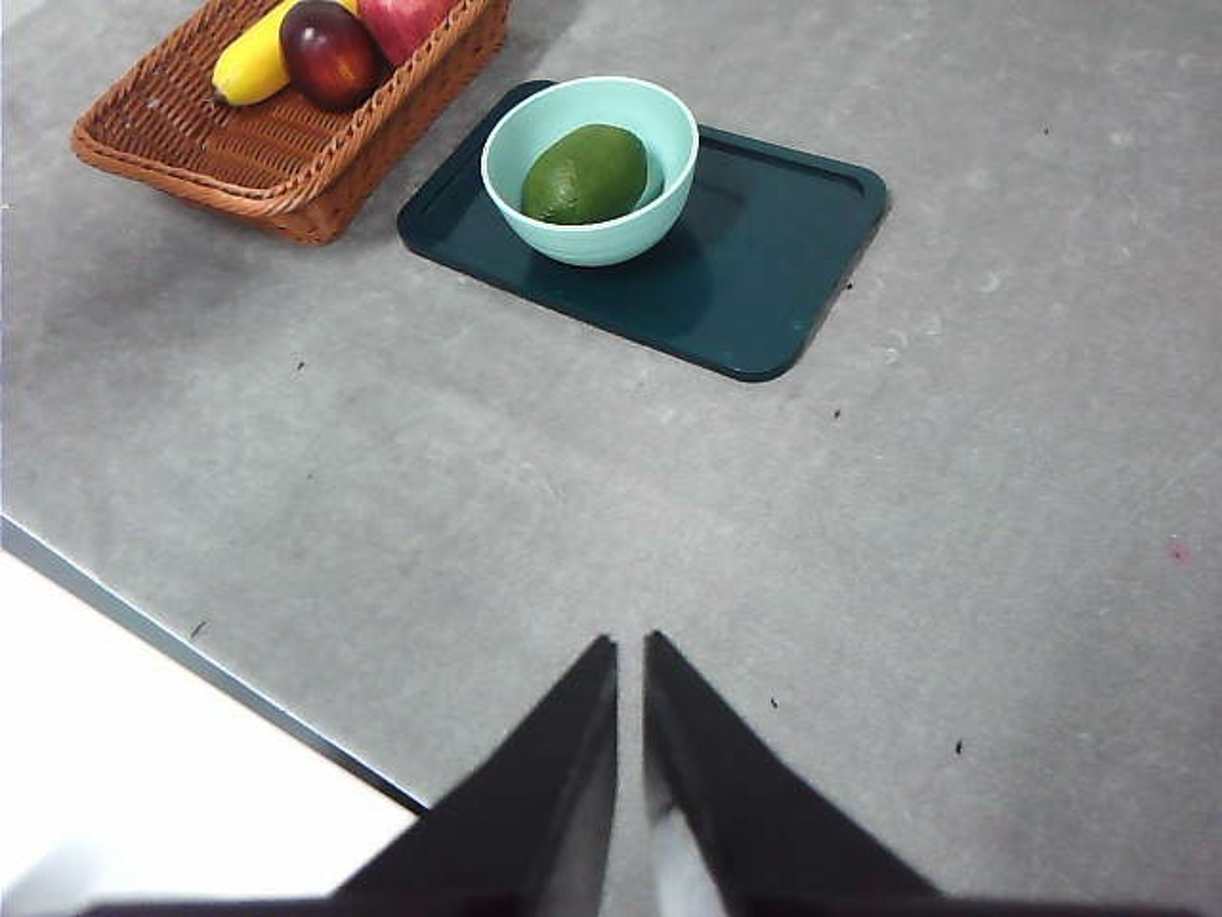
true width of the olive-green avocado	0.07 m
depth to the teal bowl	0.50 m
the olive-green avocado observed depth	0.46 m
